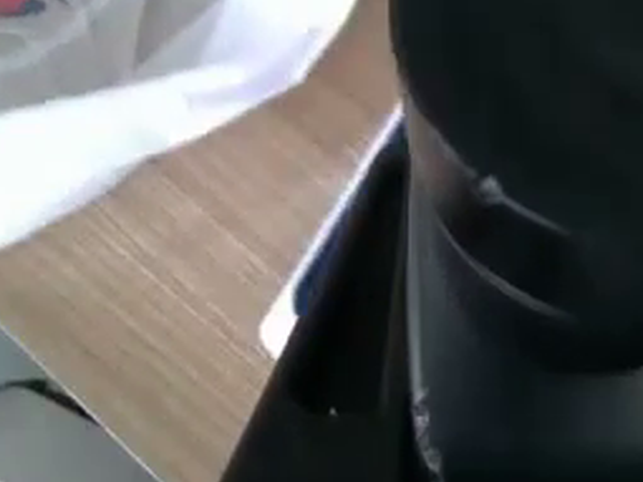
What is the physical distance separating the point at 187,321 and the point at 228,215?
0.047m

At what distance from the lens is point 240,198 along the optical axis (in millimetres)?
362

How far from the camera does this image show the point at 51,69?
0.392 metres

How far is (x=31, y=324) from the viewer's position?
1.205ft

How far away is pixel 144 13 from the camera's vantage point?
39.1 cm

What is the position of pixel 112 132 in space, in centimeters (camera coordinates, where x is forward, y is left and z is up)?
(31.2, 7.3, 4.0)

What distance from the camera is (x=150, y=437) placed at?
342 mm

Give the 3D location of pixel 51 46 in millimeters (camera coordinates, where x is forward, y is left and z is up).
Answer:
(397, 119, 89)

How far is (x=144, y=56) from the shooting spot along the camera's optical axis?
0.384m

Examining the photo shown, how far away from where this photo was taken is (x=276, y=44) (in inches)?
12.94

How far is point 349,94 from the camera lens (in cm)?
36.2

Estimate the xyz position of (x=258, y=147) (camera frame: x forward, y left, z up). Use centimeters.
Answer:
(36.6, 2.6, 4.1)

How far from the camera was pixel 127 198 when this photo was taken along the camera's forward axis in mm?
373
